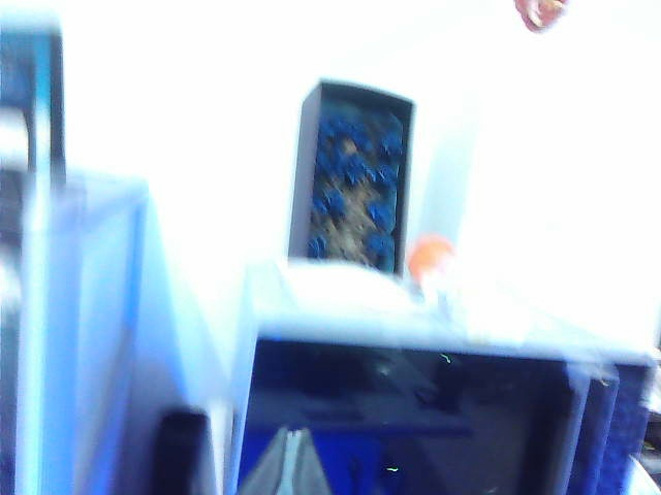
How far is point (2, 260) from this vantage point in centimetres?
32.8

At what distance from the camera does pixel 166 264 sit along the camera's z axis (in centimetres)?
95.3

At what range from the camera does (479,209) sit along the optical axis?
941 millimetres

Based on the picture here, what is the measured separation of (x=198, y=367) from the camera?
0.993m

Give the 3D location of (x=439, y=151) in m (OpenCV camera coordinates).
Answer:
(0.223, -0.217, 1.043)

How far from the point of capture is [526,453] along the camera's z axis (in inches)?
20.16

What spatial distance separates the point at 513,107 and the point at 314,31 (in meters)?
0.431

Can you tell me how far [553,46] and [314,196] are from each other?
56.9 centimetres

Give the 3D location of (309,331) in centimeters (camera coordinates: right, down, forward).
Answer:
(-2.8, 7.7, 43.4)

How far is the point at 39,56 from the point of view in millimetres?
821

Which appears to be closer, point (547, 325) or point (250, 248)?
point (547, 325)

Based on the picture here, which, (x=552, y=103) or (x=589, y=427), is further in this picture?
(x=552, y=103)

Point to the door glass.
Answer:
(435,424)

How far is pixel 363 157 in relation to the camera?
949 mm

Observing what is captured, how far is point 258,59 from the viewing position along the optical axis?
0.942 m

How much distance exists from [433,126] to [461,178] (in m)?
0.189

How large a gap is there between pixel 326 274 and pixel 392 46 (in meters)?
0.612

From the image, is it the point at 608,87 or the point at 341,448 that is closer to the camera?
the point at 341,448
